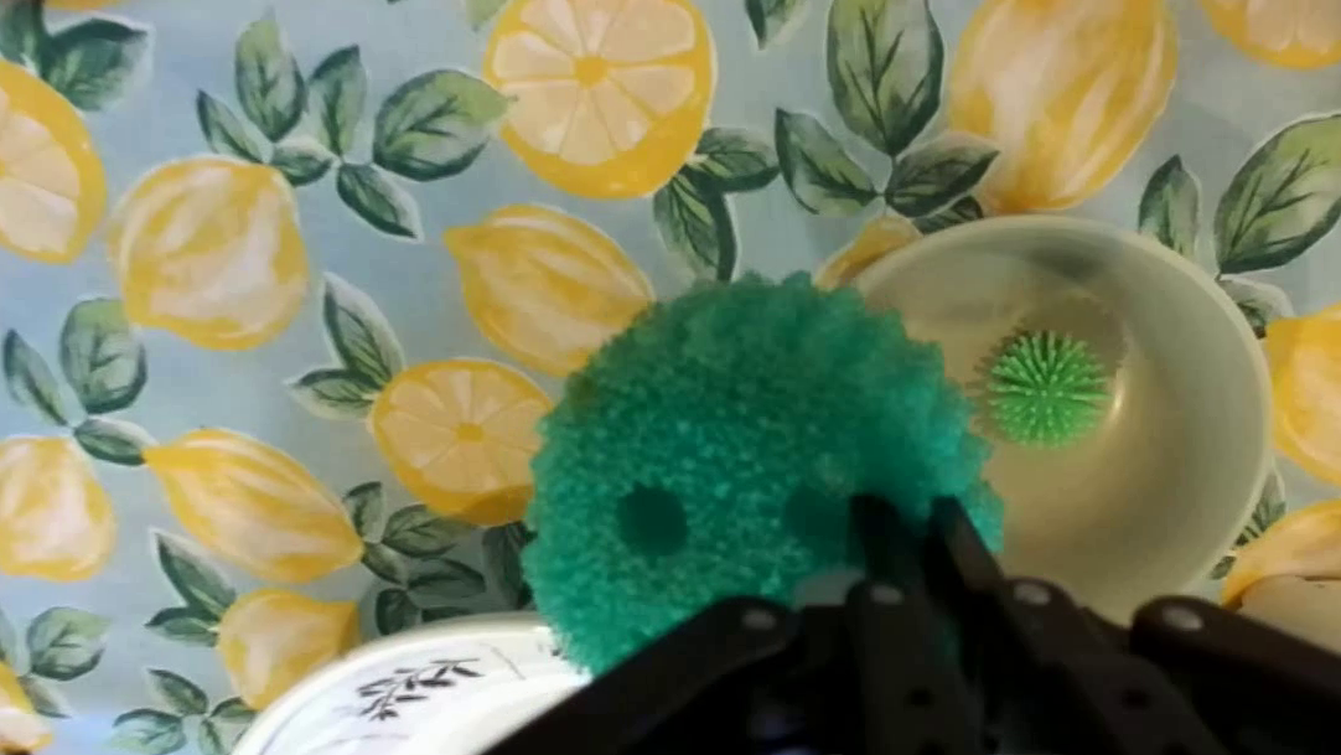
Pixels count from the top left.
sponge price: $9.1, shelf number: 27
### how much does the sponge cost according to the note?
$9.1

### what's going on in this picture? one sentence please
a black gripper is at a round teal sponge with two holes, above a lemon-print tablecloth with a pale bowl holding a spiky green ball and part of a white dish with a leafy design.

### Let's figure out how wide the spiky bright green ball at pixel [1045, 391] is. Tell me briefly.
4.3 centimeters, roughly.

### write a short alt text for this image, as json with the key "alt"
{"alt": "robot gripper with a round teal sponge over a lemon-patterned cloth, beside a pale bowl with a spiky green ball in it"}

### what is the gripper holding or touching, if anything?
a round teal sponge

